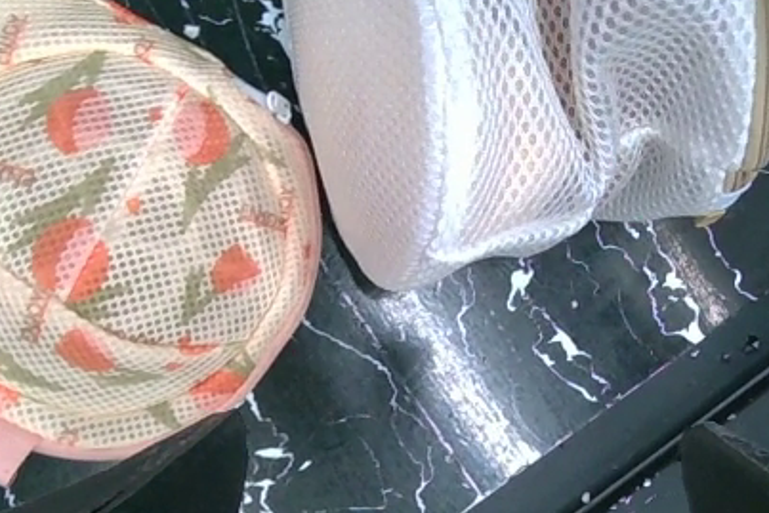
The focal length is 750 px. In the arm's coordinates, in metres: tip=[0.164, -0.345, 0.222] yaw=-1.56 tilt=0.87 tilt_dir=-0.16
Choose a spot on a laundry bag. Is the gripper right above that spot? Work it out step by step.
Laundry bag: pixel (537, 56)
Spot straight below the gripper: (382, 375)
Offset right in the picture ≈ 0.035 m
Offset up in the picture ≈ 0.107 m
Picture right, in the arm's axes = (cos(yaw), sin(yaw)) = (cos(-1.56), sin(-1.56)) = (0.011, -1.000)
Picture up, in the arm's axes = (-sin(yaw), cos(yaw)) = (1.000, 0.011)
Move = offset right · picture right + offset up · picture up = 0.035 · (0.011, -1.000) + 0.107 · (1.000, 0.011) = (0.107, -0.034) m
Goal = tip + move = (0.164, -0.345) + (0.107, -0.034) = (0.271, -0.379) m
Distance to move = √(0.107² + (-0.034)²) = 0.112 m
Lined up (within 0.02 m)? 0.112 ≥ 0.02, so no
